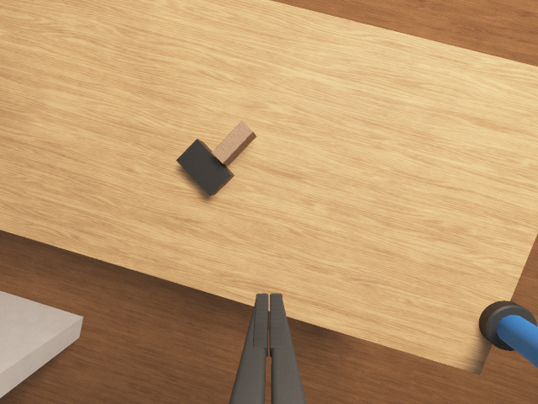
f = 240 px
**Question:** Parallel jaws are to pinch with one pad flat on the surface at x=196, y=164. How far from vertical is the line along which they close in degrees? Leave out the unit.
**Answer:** 0

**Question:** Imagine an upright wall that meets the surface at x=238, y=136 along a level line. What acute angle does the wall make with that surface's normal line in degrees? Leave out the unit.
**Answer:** 0

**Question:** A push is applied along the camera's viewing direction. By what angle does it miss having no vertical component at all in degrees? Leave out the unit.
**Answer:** 83

